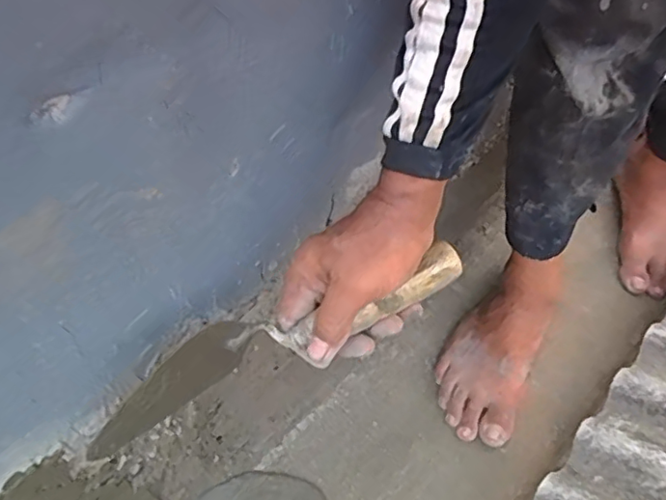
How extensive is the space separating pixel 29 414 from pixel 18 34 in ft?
0.910

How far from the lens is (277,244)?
0.522 m

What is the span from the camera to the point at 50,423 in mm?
428

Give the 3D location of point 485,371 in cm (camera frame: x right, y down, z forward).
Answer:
(18.3, 14.6, 69.3)

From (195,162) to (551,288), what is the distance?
49.3 centimetres

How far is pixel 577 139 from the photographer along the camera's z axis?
55.5 centimetres

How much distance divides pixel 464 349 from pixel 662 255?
0.331m

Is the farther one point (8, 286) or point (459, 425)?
point (459, 425)

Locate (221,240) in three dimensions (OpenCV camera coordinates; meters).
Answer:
(-0.088, -0.007, 0.453)

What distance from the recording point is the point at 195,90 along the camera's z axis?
1.092 ft

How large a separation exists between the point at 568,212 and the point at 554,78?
6.21 inches

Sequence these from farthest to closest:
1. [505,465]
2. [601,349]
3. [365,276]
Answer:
[601,349] → [505,465] → [365,276]

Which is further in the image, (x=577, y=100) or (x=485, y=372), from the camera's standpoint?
(x=485, y=372)

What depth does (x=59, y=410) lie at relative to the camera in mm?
426

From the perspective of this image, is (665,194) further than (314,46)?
Yes

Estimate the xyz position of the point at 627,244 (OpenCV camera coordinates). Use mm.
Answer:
(417, -8, 814)

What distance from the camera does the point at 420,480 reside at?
0.651m

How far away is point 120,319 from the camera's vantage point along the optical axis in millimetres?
418

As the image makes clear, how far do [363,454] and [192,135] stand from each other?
46.1 centimetres

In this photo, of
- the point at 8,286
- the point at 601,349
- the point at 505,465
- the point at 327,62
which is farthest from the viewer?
the point at 601,349

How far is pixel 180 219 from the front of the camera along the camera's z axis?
1.322 feet

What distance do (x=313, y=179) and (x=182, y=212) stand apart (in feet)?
0.461

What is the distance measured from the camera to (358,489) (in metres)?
0.647
